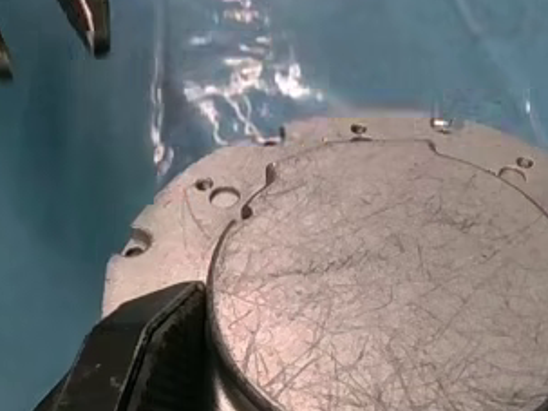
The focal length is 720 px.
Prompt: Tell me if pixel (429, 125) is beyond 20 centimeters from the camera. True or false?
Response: False.

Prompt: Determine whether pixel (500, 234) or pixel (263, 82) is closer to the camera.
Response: pixel (500, 234)

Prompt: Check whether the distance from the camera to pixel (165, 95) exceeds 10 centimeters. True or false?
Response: True.

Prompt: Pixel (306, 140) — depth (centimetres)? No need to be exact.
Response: 13

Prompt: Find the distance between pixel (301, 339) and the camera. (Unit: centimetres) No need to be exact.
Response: 9

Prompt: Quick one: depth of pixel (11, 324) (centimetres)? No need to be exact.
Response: 18

